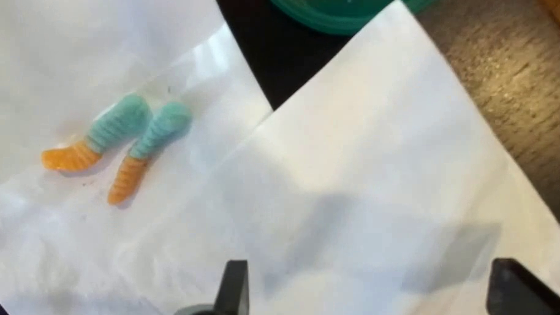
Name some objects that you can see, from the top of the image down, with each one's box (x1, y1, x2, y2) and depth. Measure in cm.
blue orange gummy worm: [41, 94, 151, 172]; 19.2 cm
blue orange gummy worm: [108, 102, 192, 205]; 19.1 cm

